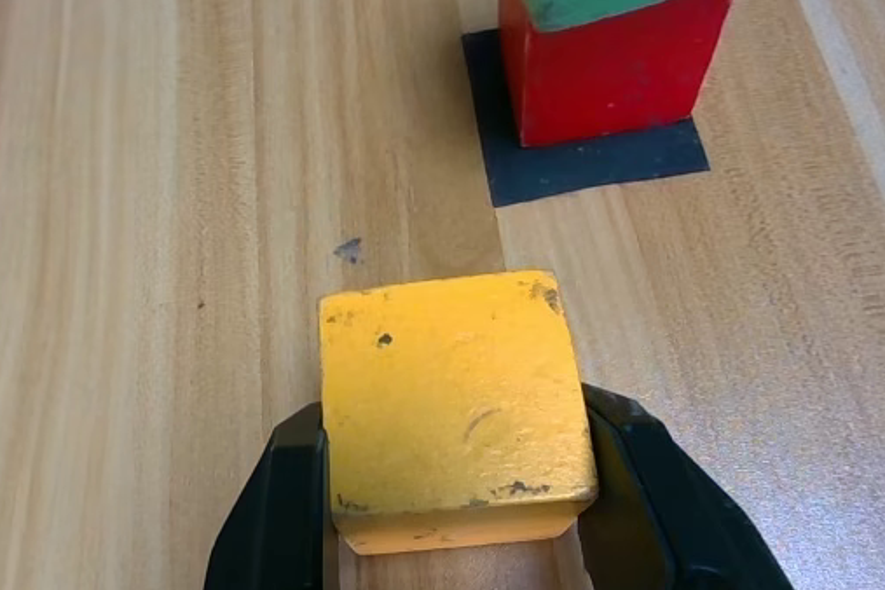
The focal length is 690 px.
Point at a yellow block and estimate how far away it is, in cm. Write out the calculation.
Position in the image: (452, 395)
Edge pixels: (326, 424), (581, 400)
Apparent size = √((581 - 326)² + (424 - 400)²) = 256 px
Physical size ≈ 3.9 cm
Depth = focal length × physical size / apparent size = 690 × 3.9 / 256 = 10.5 cm
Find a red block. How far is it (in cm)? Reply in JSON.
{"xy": [627, 72], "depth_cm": 14.5}
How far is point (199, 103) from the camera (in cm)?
19.1
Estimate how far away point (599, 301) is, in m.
0.150
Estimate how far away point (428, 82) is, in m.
0.179
